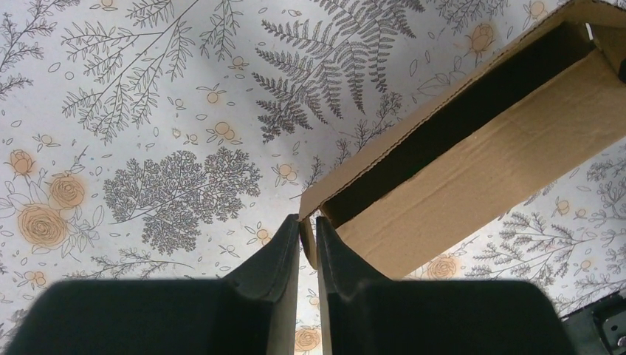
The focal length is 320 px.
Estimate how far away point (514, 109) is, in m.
0.169
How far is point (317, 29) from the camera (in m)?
0.235
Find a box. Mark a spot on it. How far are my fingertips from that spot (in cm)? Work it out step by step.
Where the fingertips would meet: at (309, 221), depth ~ 14.9 cm
Box: at (525, 118), depth ~ 16.9 cm
Ahead = object depth - fingertip depth = 16.9 - 14.9 = 2.0 cm
Right of the fingertips ~ 11.6 cm
Down from the fingertips ~ -5.2 cm
Straight-line distance = sqrt(ahead**2 + right**2 + down**2) = sqrt(2.0**2 + 11.6**2 + (-5.2)**2) = 12.9 cm
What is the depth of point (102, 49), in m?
0.233
